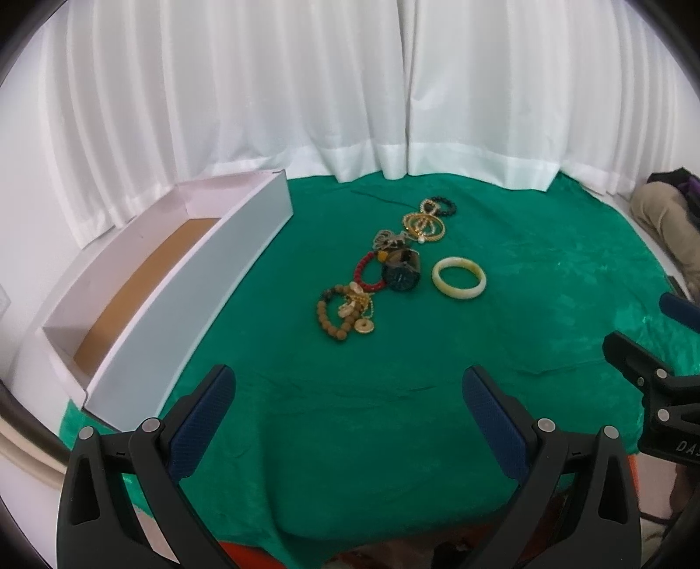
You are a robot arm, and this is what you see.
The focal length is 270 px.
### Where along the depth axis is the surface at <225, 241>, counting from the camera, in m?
0.341 meters.

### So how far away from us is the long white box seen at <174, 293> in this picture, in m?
0.262 meters.

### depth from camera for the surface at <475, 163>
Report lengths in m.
0.585 meters.

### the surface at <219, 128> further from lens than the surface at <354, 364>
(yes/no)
Yes.

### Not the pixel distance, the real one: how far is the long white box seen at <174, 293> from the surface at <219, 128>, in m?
0.547 meters.

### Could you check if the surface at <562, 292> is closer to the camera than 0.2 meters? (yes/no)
No.

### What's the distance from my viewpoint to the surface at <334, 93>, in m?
0.484 meters.

